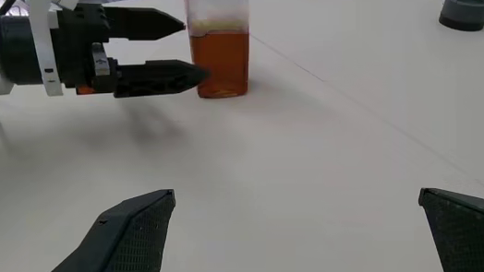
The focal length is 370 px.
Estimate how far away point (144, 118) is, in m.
0.334
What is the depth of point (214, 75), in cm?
34.9
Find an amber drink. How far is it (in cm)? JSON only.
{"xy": [219, 62], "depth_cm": 34.2}
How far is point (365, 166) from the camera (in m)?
0.289
